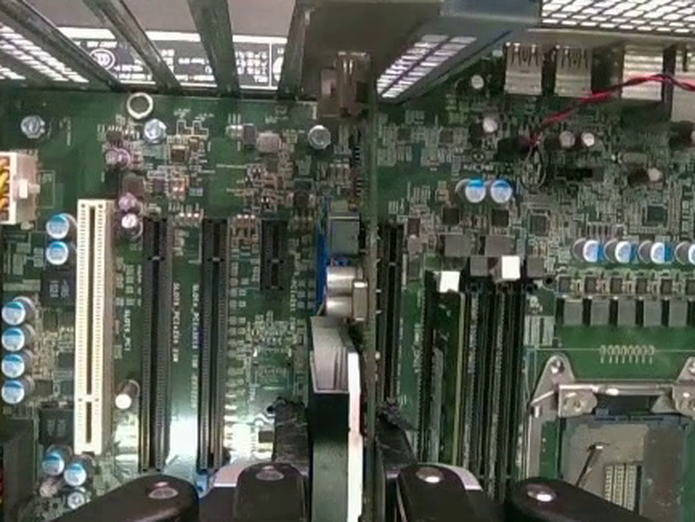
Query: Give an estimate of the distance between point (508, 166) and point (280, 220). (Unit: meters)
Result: approximately 0.087 meters
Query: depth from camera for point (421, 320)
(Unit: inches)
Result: approximately 9.3 inches
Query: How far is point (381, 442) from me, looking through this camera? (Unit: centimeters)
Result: approximately 13.5 centimeters
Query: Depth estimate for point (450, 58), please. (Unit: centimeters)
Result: approximately 15.6 centimeters
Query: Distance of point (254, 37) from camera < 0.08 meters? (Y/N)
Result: N
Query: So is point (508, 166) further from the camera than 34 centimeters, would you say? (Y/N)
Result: N
